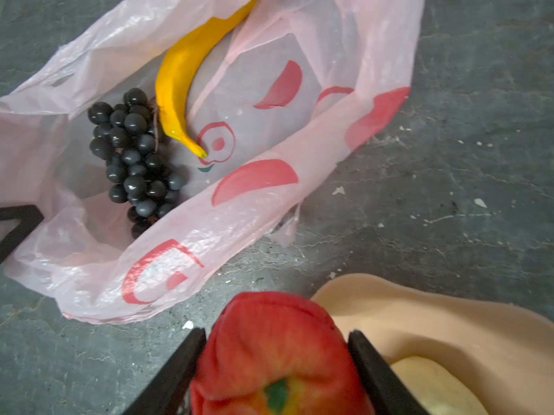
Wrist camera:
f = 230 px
From the camera's point of view, is the red apple seen at [274, 370] or the plate seen at [447, 323] farther away?
the plate
How far is pixel [370, 371] from where the picture was taken?
69 millimeters
Could you estimate how far pixel [425, 79] is from the camera?
209 millimeters
Now determine: the banana seen at [177, 72] or pixel [473, 322], which is farther from the camera?
the banana seen at [177, 72]
From the camera's point of view, which is nearer: pixel [213, 37] or pixel [526, 36]?
pixel [526, 36]
If you measured straight from pixel [245, 284] to the plate seen at [447, 323] with a ruler, what would you get?
164 millimeters
How far off is pixel [245, 284] from whoever took this picture?
231 millimeters
Camera-to-pixel [415, 286] range?
193 millimeters
